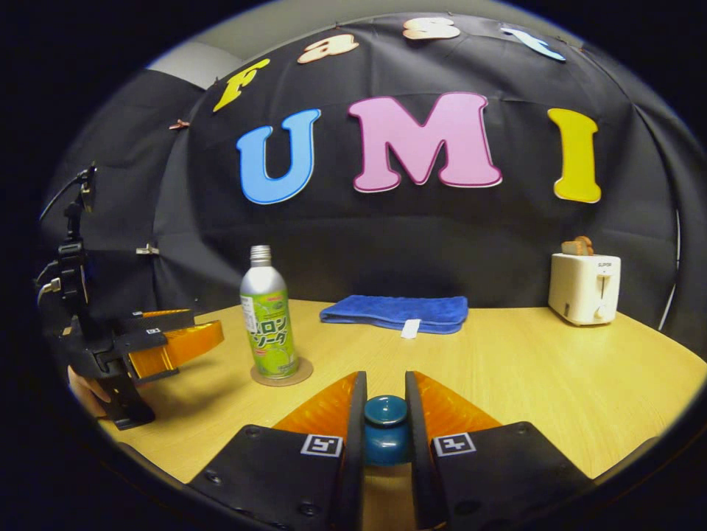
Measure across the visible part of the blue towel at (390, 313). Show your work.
True size ~ 37.6 cm
Edges: (320, 313), (466, 315)
Size in pixels = sqrt((466 - 320)**2 + (315 - 313)**2) = 146 px
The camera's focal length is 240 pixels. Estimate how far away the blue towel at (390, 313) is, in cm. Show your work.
Distance from the camera = focal length * true size / size in pixels = 240 * 37.6 / 146 = 61.8 cm
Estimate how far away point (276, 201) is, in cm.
66.9
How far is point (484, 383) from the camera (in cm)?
26.8
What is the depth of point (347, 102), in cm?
52.0
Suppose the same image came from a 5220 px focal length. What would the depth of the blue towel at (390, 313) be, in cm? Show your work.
Distance from the camera = focal length * true size / size in pixels = 5220 * 37.6 / 146 = 1344.3 cm
